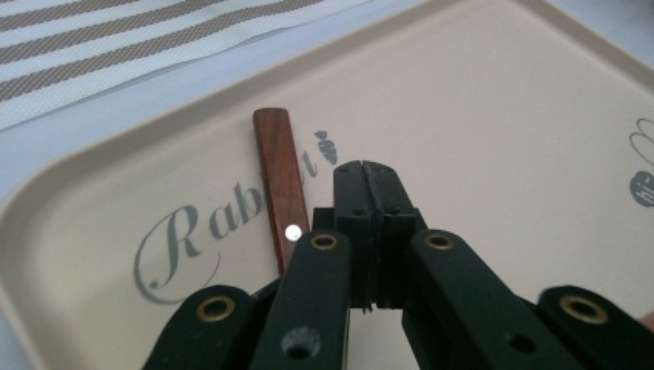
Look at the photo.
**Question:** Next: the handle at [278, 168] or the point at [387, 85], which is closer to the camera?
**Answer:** the handle at [278, 168]

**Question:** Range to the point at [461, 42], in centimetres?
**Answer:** approximately 23.5 cm

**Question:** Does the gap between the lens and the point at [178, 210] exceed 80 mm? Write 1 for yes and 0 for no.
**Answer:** 1

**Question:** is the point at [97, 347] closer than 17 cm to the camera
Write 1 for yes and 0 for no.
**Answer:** 1

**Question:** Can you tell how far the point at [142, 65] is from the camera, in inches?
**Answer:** approximately 6.5 in

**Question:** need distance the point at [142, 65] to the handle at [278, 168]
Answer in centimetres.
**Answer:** approximately 9.5 cm

